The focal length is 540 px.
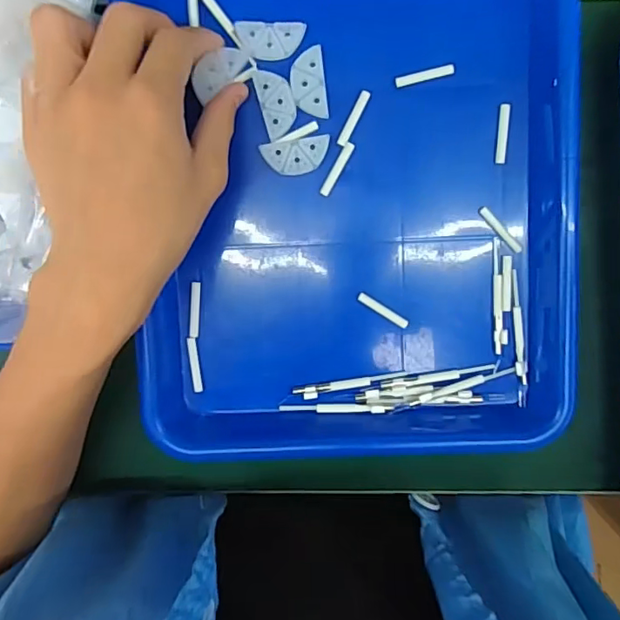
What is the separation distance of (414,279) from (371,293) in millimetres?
27

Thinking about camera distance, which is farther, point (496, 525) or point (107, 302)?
point (496, 525)

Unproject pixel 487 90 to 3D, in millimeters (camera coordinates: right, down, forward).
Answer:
(103, -127, 297)

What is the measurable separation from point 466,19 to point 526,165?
90 millimetres

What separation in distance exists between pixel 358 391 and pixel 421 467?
0.271ft

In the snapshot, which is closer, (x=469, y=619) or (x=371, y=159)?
(x=469, y=619)

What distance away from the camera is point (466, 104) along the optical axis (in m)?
0.301

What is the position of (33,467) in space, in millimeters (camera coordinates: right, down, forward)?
(-142, 80, 290)

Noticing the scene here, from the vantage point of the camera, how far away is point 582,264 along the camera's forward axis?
1.075ft

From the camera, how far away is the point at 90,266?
0.804 feet

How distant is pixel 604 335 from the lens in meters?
0.326

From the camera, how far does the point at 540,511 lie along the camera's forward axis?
341 mm

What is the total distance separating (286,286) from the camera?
32.6cm

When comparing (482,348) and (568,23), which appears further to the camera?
(482,348)

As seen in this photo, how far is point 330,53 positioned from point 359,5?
3.1 centimetres

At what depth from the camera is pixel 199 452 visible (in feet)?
1.076

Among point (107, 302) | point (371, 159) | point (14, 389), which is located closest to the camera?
point (107, 302)

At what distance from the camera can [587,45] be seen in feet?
0.989

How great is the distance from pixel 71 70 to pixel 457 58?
20.3 centimetres

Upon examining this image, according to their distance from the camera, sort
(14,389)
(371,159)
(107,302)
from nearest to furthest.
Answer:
(107,302) < (14,389) < (371,159)

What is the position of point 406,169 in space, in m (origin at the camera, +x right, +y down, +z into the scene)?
(0.058, -0.084, 0.311)

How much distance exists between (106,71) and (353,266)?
6.58 inches

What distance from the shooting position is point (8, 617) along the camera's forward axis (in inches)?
9.05
